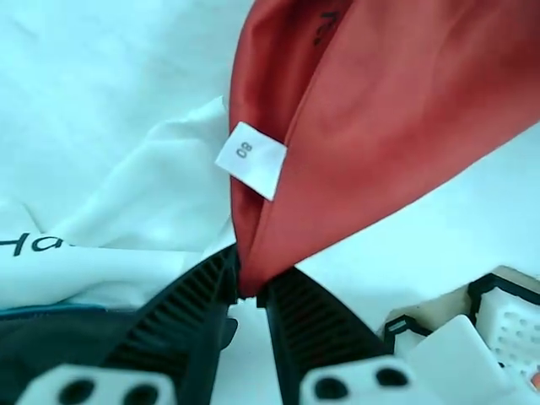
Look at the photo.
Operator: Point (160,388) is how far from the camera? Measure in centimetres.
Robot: around 7.2cm
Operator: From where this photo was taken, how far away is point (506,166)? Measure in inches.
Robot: around 7.4in
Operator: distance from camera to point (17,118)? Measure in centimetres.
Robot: around 17.5cm
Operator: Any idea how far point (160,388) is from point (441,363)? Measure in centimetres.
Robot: around 16.3cm
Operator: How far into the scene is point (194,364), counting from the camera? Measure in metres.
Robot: around 0.084m
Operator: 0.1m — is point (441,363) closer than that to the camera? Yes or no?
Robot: no
